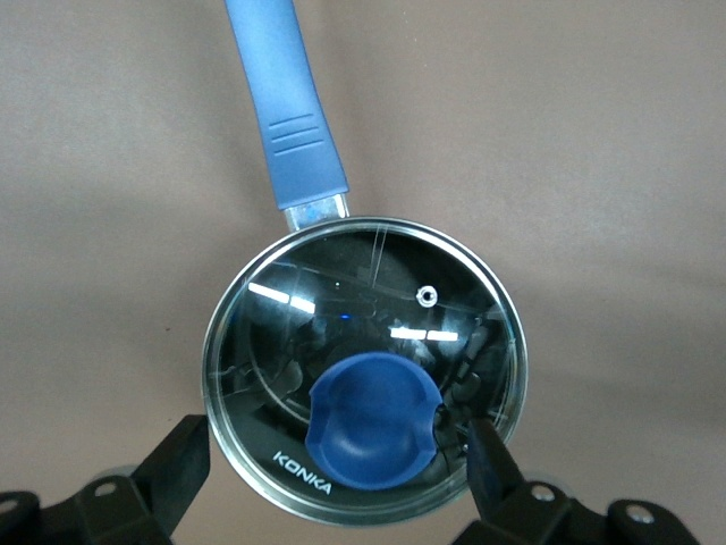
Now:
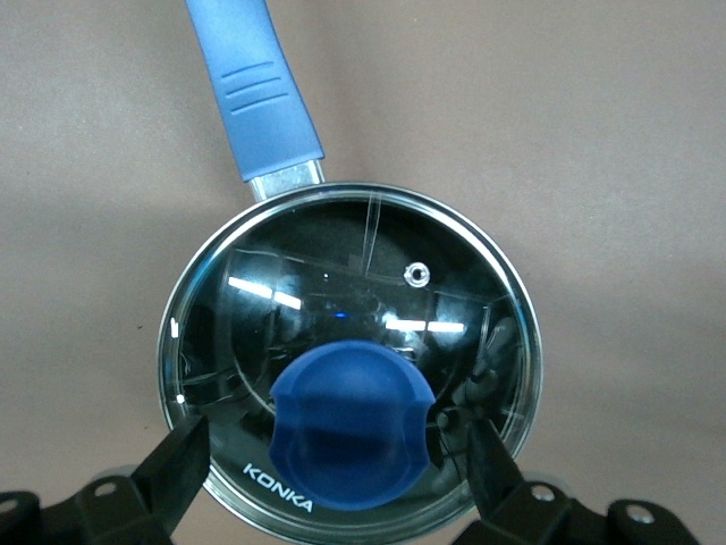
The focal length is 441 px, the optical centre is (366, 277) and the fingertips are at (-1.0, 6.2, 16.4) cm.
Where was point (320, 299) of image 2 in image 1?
[343, 312]
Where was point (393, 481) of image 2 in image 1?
[403, 469]
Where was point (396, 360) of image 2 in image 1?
[412, 368]
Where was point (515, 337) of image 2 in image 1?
[506, 351]
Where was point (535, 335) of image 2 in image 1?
[522, 348]
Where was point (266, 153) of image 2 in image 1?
[300, 188]
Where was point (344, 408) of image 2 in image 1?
[367, 407]
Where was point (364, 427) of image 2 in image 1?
[383, 423]
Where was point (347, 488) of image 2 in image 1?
[366, 474]
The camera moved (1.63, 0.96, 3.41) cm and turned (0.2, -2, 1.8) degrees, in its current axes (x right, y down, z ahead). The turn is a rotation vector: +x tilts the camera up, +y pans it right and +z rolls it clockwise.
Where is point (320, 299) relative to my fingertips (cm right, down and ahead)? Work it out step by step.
In image 1: (343, 312)
Lens distortion: small
Without the rotation = (343, 312) rotated by (-0.2, 2, -1.8) degrees = (360, 314)
Parallax in x = 360 - 320 = 40 px
Pixels from centre = 360 - 366 = -6 px
Depth = (focal length * move right - pixels from centre * move ahead) / parallax = (441 * 1.63 - (-6) * 3.41) / 40 = (718.83 - (-20.46)) / 40 = 739.29 / 40 = 18.5 cm
Right of the camera = (x - centre x) * depth / focal length = (320 - 366) * 18.5 / 441 = -1.9 cm
Down from the camera = (y - centre y) * depth / focal length = (299 - 277) * 18.5 / 441 = 0.9 cm
From the fingertips = (right, down, depth) - fingertips = (-1.9, 0.9, 18.5) - (-1.0, 6.2, 16.4) = (-0.9, -5.3, 2.1) cm
Between the fingers? no
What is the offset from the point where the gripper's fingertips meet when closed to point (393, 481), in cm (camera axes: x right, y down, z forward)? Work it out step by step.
In image 1: (403, 469)
Lens distortion: small
Without the rotation = (403, 469) rotated by (-0.2, 2, -1.8) degrees = (425, 470)
Parallax in x = 425 - 393 = 32 px
Pixels from centre = 425 - 366 = 59 px
Depth = (focal length * move right - pixels from centre * move ahead) / parallax = (441 * 1.63 - 59 * 3.41) / 32 = (718.83 - 201.19) / 32 = 517.64 / 32 = 16.2 cm
Right of the camera = (x - centre x) * depth / focal length = (393 - 366) * 16.2 / 441 = 1.0 cm
Down from the camera = (y - centre y) * depth / focal length = (481 - 277) * 16.2 / 441 = 7.5 cm
From the fingertips = (right, down, depth) - fingertips = (1.0, 7.5, 16.2) - (-1.0, 6.2, 16.4) = (2.0, 1.3, -0.2) cm
Between the fingers? maybe
